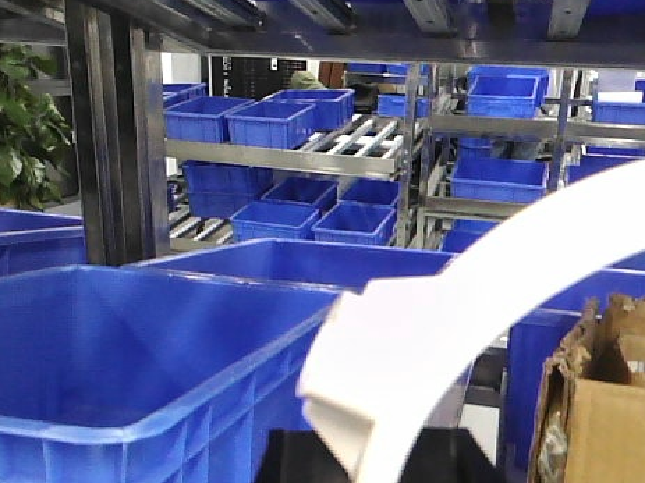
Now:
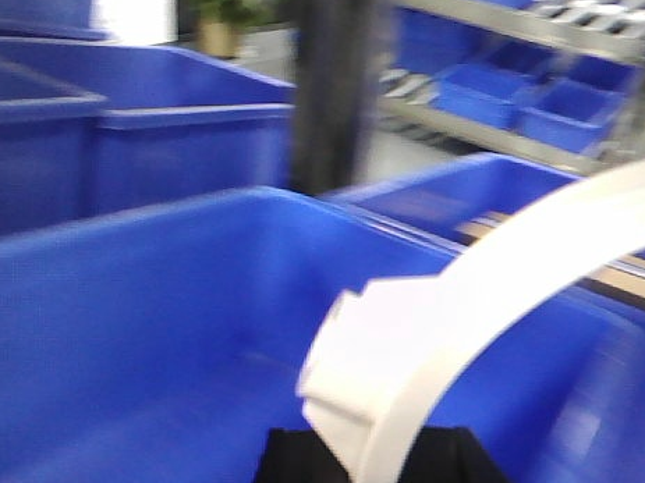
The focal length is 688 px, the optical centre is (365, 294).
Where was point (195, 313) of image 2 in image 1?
[25, 368]
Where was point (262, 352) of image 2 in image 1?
[91, 403]
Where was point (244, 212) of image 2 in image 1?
[55, 283]
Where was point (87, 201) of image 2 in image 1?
out of view
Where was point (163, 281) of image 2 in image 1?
out of view
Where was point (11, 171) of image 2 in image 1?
out of view
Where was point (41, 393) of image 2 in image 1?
out of view
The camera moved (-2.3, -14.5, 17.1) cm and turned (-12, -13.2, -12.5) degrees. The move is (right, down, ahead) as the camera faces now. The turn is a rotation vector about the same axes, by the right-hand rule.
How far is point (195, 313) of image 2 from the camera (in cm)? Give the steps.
In image 1: (25, 368)
Lens distortion: small
Without the rotation = (25, 368) rotated by (12, 13.2, 12.5) degrees = (210, 170)
Disparity in y = 170 − 313 = -143 px
Pixels from centre = 170 − 294 = -124 px
Depth = (focal length × move down − pixels from centre × move ahead) ÷ disparity = (688 × (-14.5) − (-124) × 17.1) ÷ (-143) = (-9976 − (-2120.4)) ÷ (-143) = -7855.6 ÷ (-143) = 54.9 cm
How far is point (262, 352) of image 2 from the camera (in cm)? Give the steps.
In image 1: (91, 403)
Lens distortion: small
Without the rotation = (91, 403) rotated by (12, 13.2, 12.5) degrees = (261, 215)
Disparity in y = 215 − 352 = -137 px
Pixels from centre = 215 − 294 = -79 px
Depth = (focal length × move down − pixels from centre × move ahead) ÷ disparity = (688 × (-14.5) − (-79) × 17.1) ÷ (-137) = (-9976 − (-1350.9)) ÷ (-137) = -8625.1 ÷ (-137) = 63.0 cm
